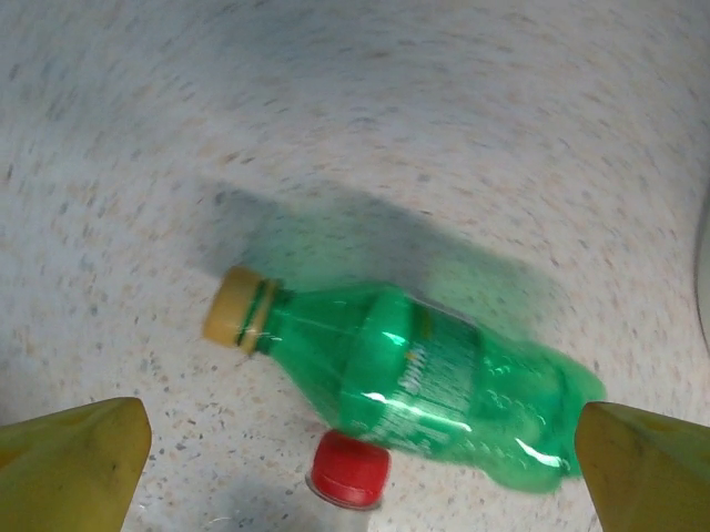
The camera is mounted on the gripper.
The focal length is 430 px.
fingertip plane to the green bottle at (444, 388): 1.8 inches
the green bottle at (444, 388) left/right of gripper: right
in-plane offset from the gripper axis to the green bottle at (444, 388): 1.1 inches to the right, 1.2 inches down
